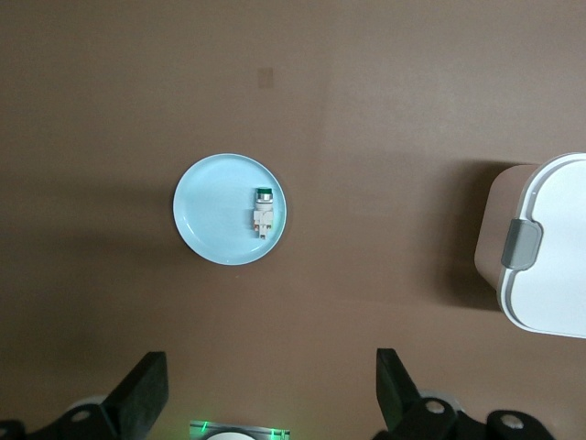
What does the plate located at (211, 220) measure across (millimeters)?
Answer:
roughly 187 mm
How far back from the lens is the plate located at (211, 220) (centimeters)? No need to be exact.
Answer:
roughly 60 cm
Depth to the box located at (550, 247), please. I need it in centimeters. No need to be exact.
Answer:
roughly 44 cm
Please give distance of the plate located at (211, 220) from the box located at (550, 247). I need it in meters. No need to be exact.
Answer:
roughly 0.49 m
